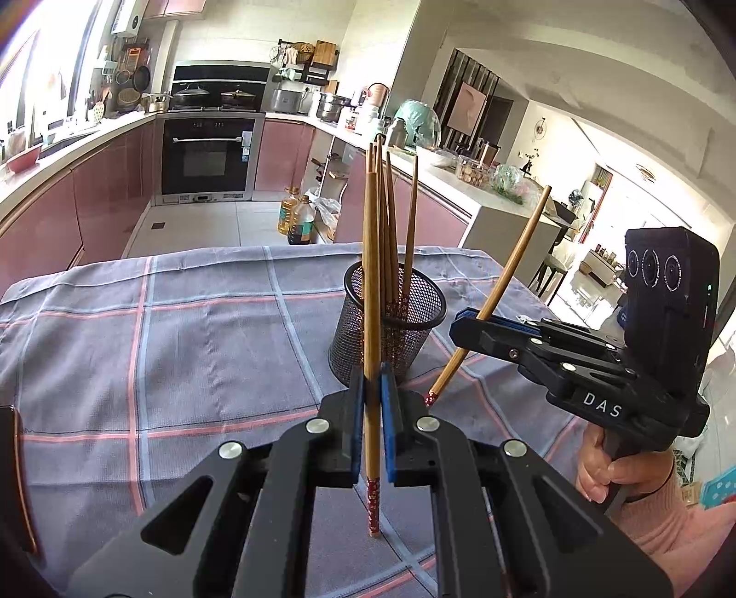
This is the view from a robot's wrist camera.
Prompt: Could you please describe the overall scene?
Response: A table covered with a checked cloth stands in a bright kitchen with pink cabinets and pale countertops. A black mesh holder containing wooden chopsticks sits on the table, and two grippers each hold another chopstick. A person's hand is visible on the handle of the gripper at the right.

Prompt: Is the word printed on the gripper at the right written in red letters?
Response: No, the letters on that gripper are white.

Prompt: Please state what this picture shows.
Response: The picture shows two dark grippers, each holding a wooden chopstick, above a cloth-covered table in a kitchen.

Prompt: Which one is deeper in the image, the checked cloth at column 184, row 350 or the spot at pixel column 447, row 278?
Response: spot at pixel column 447, row 278

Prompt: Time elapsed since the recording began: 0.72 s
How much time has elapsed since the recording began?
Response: 0.72 seconds

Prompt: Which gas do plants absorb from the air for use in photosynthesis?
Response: Plants absorb carbon dioxide for photosynthesis.

